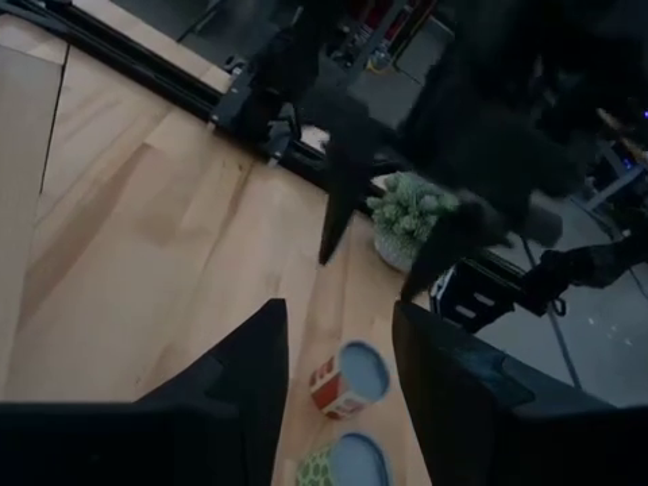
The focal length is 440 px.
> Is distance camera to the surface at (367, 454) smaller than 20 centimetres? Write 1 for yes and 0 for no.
0
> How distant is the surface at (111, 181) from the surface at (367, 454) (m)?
0.399 metres
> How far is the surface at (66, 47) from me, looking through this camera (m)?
0.608 metres
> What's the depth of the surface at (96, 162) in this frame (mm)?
501 millimetres
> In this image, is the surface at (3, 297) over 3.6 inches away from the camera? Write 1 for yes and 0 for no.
1
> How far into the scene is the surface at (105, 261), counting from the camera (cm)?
42.3 centimetres
